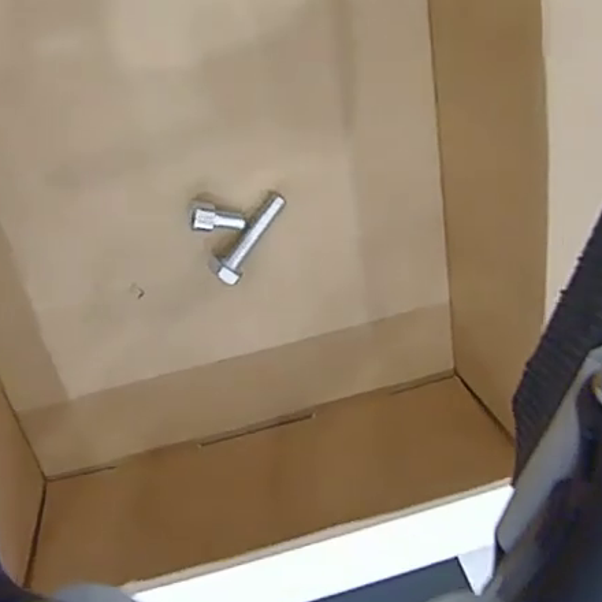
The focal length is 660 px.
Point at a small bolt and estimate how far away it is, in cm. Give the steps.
Pixel: (227, 268)
Edges: (219, 280), (272, 193)
Size in pixels = √((272 - 219)² + (280 - 193)²) = 102 px
True size ≈ 4.1 cm
Distance = focal length × true size / size in pixels = 660 × 4.1 / 102 = 26.5 cm
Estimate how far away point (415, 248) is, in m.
0.289
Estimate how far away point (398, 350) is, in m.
0.310
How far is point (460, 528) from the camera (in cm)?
37.6
